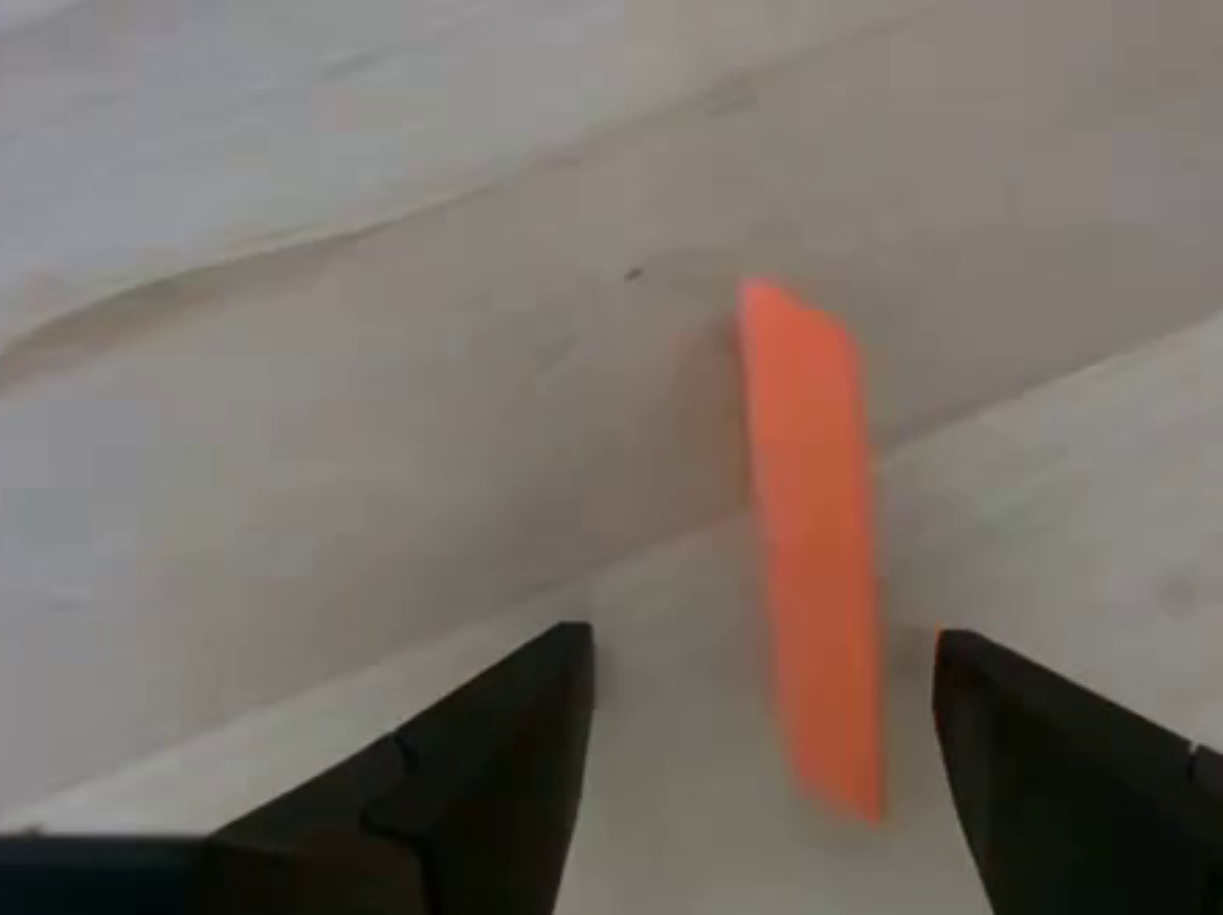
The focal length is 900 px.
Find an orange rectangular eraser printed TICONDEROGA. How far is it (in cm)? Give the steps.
Location: (800, 361)
Opposite edges: (797, 300), (837, 805)
Size in the image = √((837 − 797)² + (805 − 300)²) = 507 px
Physical size ≈ 6.4 cm
Distance from the camera = focal length × physical size ÷ size in the image = 900 × 6.4 ÷ 507 = 11.4 cm
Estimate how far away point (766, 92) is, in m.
0.108
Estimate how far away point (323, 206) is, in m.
0.106
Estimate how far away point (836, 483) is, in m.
0.111
